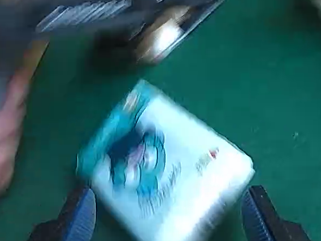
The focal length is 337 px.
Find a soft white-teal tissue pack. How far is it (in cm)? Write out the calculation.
Position in the image: (166, 165)
Endpoints: (121, 224), (203, 121)
Size in the image = sqrt((203 - 121)^2 + (224 - 121)^2) = 132 px
Real size ≈ 6.1 cm
Depth = focal length * real size / size in the image = 337 * 6.1 / 132 = 15.6 cm
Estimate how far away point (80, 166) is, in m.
0.186
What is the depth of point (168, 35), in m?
0.199
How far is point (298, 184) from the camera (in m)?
0.129
